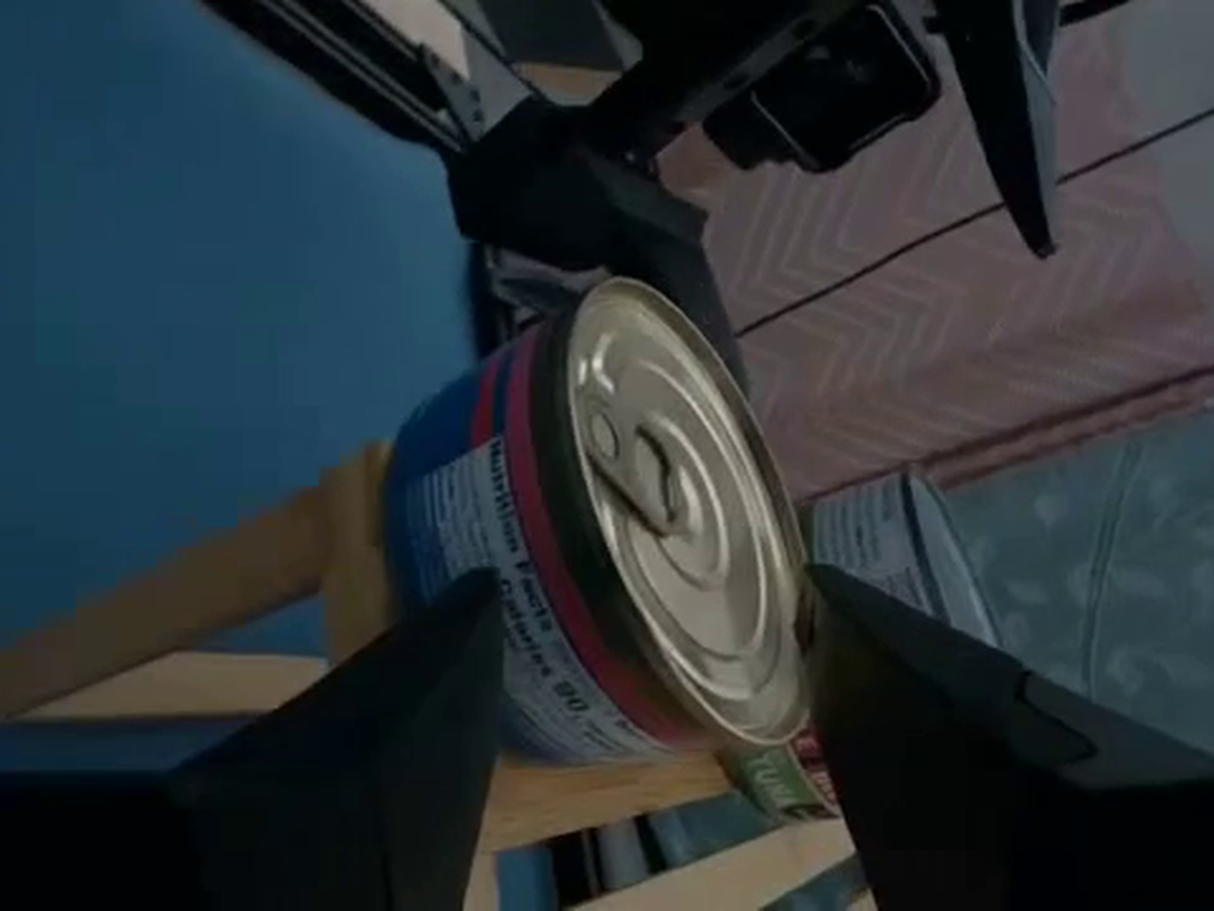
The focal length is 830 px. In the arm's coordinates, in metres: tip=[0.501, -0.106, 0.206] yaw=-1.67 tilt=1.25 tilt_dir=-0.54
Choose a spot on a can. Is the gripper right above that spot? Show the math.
Can: pixel (580, 471)
Where the gripper would land: (558, 635)
Error right in the picture ~ -0.007 m, ignoring height (the point only appears right of the landing spot because of the viewpoint)
Error up in the picture ~ 0.020 m
Picture right, in the arm's axes = (cos(yaw), sin(yaw)) = (cos(-1.67), sin(-1.67)) = (-0.099, -0.995)
Picture up, in the arm's axes = (-sin(yaw), cos(yaw)) = (0.995, -0.099)
Move = error right * picture right + error up * picture up = -0.007 * (-0.099, -0.995) + 0.020 * (0.995, -0.099) = (0.021, 0.005) m
New position = tip + move = (0.501, -0.106) + (0.021, 0.005) = (0.522, -0.101) m
Distance to move = sqrt(0.021**2 + 0.005**2) = 0.022 m
Lined up (within 0.02 m)? 0.022 >= 0.02, so no
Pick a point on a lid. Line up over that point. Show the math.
Lid: pixel (681, 482)
Where the gripper would land: (558, 635)
Error right in the picture ~ 0.023 m
Error up in the picture ~ 0.036 m
Picture right, in the arm's axes = (cos(yaw), sin(yaw)) = (cos(-1.67), sin(-1.67)) = (-0.099, -0.995)
Picture up, in the arm's axes = (-sin(yaw), cos(yaw)) = (0.995, -0.099)
Move = error right * picture right + error up * picture up = 0.023 * (-0.099, -0.995) + 0.036 * (0.995, -0.099) = (0.034, -0.026) m
New position = tip + move = (0.501, -0.106) + (0.034, -0.026) = (0.535, -0.132) m
Distance to move = sqrt(0.034**2 + (-0.026)**2) = 0.043 m
Lined up before moving (within 0.02 m)? 0.043 >= 0.02, so no
